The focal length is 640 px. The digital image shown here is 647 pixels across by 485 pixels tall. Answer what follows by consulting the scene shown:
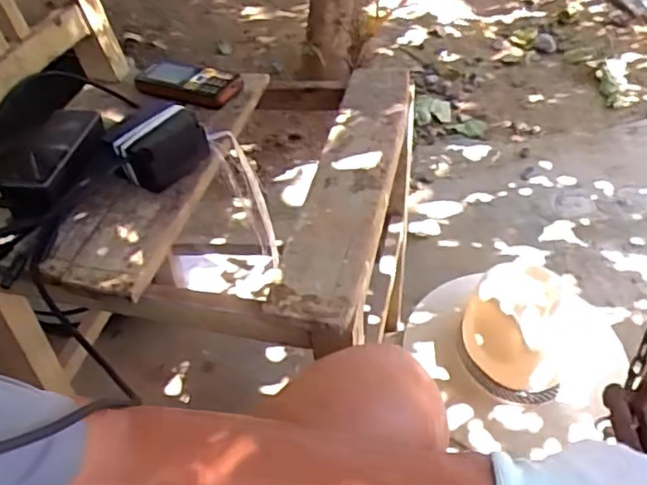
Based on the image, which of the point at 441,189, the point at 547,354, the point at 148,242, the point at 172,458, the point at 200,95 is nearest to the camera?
the point at 172,458

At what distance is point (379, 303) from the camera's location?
763mm

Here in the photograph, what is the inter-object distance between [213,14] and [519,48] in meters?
0.847

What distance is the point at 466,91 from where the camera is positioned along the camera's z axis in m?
1.594

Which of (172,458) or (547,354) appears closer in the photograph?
(172,458)

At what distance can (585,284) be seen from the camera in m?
1.087

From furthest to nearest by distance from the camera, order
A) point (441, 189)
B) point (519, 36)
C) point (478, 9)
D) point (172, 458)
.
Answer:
1. point (478, 9)
2. point (519, 36)
3. point (441, 189)
4. point (172, 458)

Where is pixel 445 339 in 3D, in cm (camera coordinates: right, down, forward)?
(19.0, 15.2, 100.6)

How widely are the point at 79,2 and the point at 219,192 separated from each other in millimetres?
567

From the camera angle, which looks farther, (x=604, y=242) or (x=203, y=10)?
(x=203, y=10)

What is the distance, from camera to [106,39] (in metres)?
0.773

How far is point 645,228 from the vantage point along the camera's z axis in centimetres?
119.8

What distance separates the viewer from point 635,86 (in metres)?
1.562

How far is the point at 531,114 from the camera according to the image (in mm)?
1498

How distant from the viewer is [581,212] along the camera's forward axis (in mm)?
1219

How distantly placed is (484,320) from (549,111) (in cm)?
78.2

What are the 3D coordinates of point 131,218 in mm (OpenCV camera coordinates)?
(-182, -22, 609)

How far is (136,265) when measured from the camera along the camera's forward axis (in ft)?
1.822

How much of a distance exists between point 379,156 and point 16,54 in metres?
0.390

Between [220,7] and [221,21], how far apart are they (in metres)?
0.102

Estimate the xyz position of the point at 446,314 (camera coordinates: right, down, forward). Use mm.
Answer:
(198, 116, 1031)

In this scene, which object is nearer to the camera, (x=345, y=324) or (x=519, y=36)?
(x=345, y=324)

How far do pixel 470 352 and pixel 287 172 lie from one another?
0.584 metres
